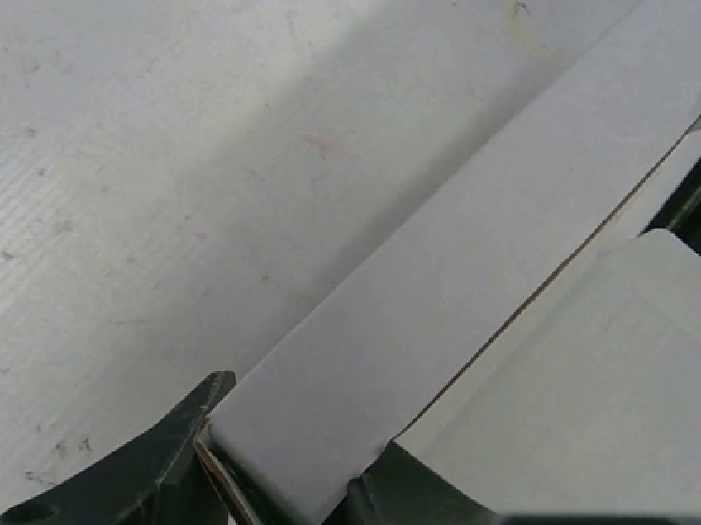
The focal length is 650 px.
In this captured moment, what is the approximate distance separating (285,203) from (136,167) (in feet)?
0.170

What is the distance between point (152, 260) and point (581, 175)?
13.8 cm

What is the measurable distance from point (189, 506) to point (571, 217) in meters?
0.087

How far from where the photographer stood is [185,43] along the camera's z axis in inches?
8.66

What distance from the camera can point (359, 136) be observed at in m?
0.243

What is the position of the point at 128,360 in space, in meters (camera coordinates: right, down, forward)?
(-0.073, 0.032, 0.208)

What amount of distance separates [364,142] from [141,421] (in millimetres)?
127

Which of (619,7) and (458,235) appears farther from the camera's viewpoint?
(619,7)

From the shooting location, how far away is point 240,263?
224 mm

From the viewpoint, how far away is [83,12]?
208 millimetres

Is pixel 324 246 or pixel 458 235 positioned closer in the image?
pixel 458 235

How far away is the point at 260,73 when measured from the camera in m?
0.229

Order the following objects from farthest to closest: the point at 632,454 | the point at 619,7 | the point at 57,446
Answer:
the point at 619,7 → the point at 57,446 → the point at 632,454

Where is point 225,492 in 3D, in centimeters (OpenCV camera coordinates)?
(-2.0, 3.7, 10.0)

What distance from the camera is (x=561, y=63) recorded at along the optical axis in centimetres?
27.8

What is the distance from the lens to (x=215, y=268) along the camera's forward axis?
0.723 ft

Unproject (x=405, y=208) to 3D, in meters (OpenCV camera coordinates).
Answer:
(0.020, -0.020, 0.249)

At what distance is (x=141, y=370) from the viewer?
20.9 centimetres

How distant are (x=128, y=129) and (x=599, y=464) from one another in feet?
0.572

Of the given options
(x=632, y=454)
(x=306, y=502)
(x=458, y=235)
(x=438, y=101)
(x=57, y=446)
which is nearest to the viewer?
(x=306, y=502)

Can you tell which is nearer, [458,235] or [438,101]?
[458,235]

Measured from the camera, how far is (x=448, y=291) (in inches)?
4.50

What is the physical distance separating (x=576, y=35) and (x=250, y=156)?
14.9 centimetres
